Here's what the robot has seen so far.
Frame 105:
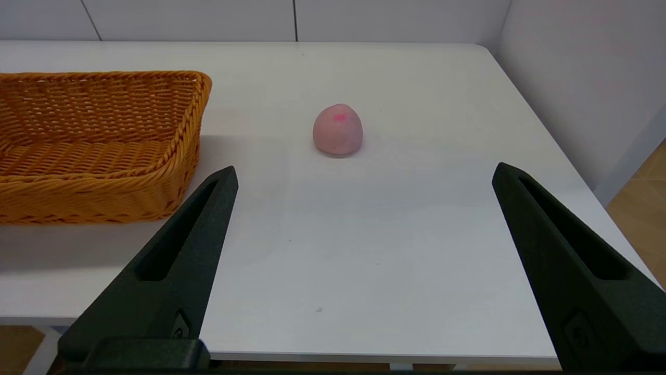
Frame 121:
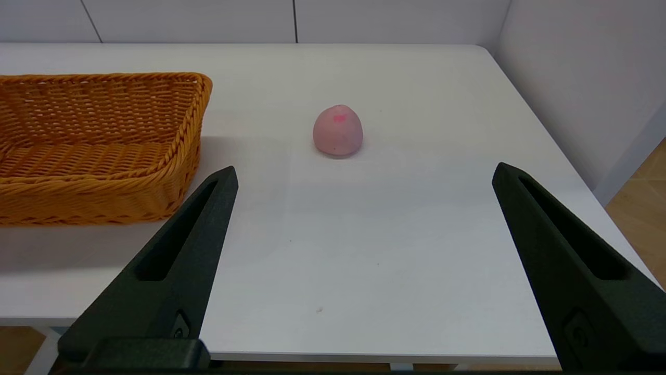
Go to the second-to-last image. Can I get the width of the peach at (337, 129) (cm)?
5.8 cm
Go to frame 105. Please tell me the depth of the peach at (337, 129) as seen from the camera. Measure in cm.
37.4 cm
